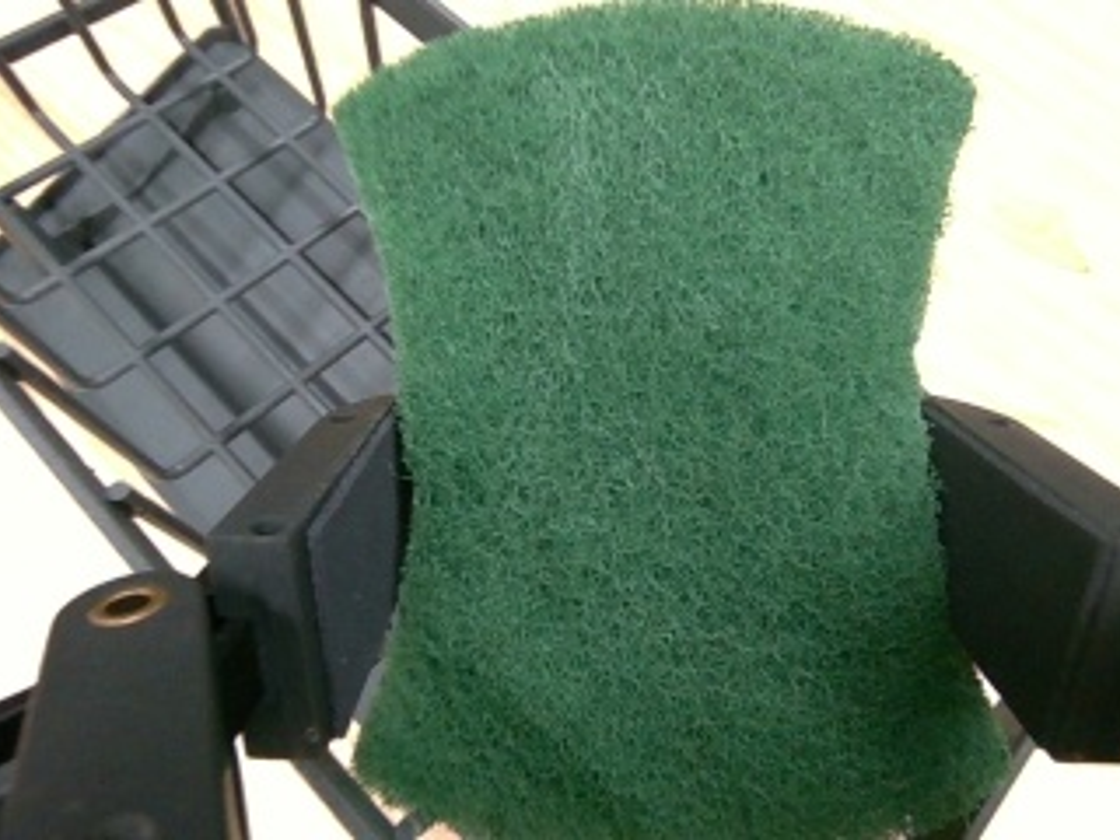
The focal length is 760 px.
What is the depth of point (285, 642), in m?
0.068
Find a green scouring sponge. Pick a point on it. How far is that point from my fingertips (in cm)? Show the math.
Where the fingertips would meet: pixel (653, 464), depth ≈ 11.2 cm
Green scouring sponge: pixel (652, 169), depth ≈ 8.0 cm
Ahead = object depth - fingertip depth = 8.0 - 11.2 = -3.2 cm
Right of the fingertips ≈ -0.3 cm
Down from the fingertips ≈ -3.3 cm
Total distance = √(ahead² + right² + down²) = √((-3.2)² + (-0.3)² + (-3.3)²) = 4.6 cm
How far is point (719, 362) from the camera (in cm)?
8.2
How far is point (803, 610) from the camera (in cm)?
8.3
